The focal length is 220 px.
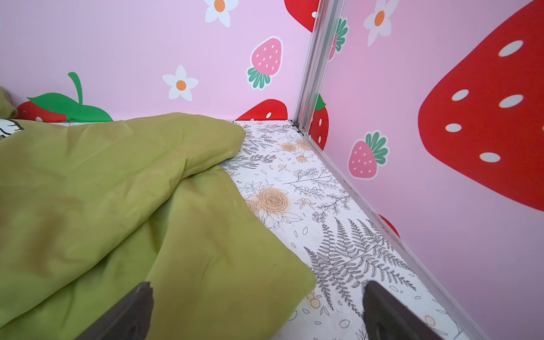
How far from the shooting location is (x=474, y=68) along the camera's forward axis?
0.787 feet

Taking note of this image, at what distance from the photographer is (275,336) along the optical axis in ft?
0.56

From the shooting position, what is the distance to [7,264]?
13.4cm

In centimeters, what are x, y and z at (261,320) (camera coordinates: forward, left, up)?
(16.6, 0.9, -11.0)

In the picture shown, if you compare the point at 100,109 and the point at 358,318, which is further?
the point at 100,109

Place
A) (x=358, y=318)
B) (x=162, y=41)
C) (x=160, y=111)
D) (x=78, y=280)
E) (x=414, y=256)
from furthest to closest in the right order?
1. (x=160, y=111)
2. (x=162, y=41)
3. (x=414, y=256)
4. (x=358, y=318)
5. (x=78, y=280)

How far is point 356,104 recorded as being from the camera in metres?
0.39

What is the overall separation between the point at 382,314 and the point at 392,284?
17.6 cm

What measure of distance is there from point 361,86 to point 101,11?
0.43m

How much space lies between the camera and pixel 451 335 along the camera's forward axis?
199mm

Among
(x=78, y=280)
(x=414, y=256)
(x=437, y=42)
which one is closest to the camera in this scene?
(x=78, y=280)

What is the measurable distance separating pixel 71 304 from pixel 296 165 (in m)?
0.31

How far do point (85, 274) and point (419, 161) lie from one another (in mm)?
383

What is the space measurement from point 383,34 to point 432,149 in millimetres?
176

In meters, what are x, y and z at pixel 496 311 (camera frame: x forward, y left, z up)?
(0.235, -0.228, -0.135)

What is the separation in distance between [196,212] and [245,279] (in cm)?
7.7

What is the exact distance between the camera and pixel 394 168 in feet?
1.10

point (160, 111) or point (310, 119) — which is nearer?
point (160, 111)

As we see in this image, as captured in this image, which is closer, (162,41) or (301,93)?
(162,41)

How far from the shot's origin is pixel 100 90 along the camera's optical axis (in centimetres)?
37.3

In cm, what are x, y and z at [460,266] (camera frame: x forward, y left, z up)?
(26.2, -21.6, -10.4)

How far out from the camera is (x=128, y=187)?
20.9 cm

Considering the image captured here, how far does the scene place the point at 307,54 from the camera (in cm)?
45.9
